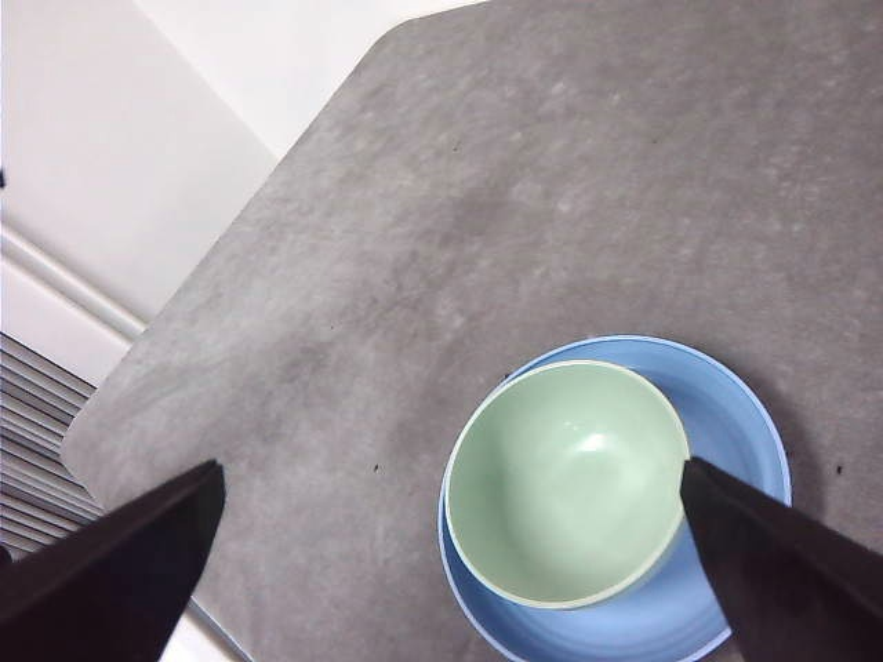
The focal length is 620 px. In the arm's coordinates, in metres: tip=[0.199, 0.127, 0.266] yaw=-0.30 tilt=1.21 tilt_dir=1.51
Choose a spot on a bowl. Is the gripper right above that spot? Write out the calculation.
Bowl: pixel (566, 482)
Where the gripper would land: below the picture
Error right in the picture ~ -0.057 m
Error up in the picture ~ 0.131 m
Picture right, in the arm's axes = (cos(yaw), sin(yaw)) = (cos(-0.30), sin(-0.30)) = (0.955, -0.296)
Picture up, in the arm's axes = (-sin(yaw), cos(yaw)) = (0.296, 0.955)
Move = error right * picture right + error up * picture up = -0.057 * (0.955, -0.296) + 0.131 * (0.296, 0.955) = (-0.016, 0.142) m
Target = tip + move = (0.199, 0.127) + (-0.016, 0.142) = (0.183, 0.269) m
Length of the move = sqrt((-0.016)**2 + 0.142**2) = 0.143 m
Lined up (within 0.02 m)? 0.143 >= 0.02, so no
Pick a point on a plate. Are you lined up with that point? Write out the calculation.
Plate: pixel (730, 413)
Where the gripper would land: below the picture
Error right in the picture ~ 0.042 m
Error up in the picture ~ 0.145 m
Picture right, in the arm's axes = (cos(yaw), sin(yaw)) = (cos(-0.30), sin(-0.30)) = (0.955, -0.296)
Picture up, in the arm's axes = (-sin(yaw), cos(yaw)) = (0.296, 0.955)
Move = error right * picture right + error up * picture up = 0.042 * (0.955, -0.296) + 0.145 * (0.296, 0.955) = (0.083, 0.126) m
Target = tip + move = (0.199, 0.127) + (0.083, 0.126) = (0.282, 0.253) m
Length of the move = sqrt(0.083**2 + 0.126**2) = 0.151 m
Lined up (within 0.02 m)? 0.151 >= 0.02, so no
